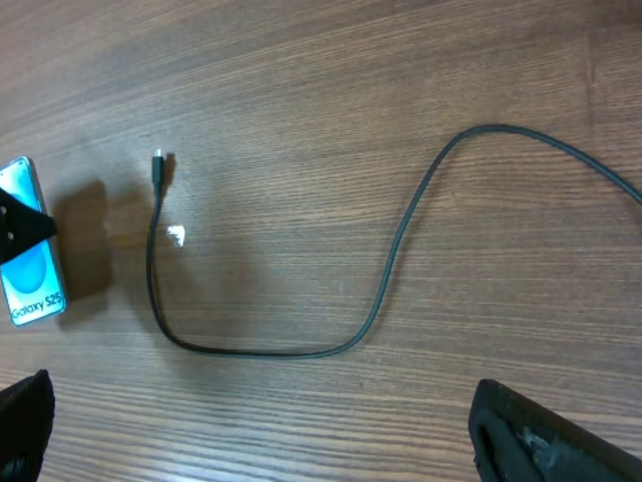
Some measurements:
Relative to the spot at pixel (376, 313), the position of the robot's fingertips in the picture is lower.
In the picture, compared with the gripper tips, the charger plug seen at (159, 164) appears higher.
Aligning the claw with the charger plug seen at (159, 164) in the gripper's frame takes 9.2 centimeters to the left and 2.7 centimeters down.
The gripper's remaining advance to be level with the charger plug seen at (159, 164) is 30.4 centimeters.
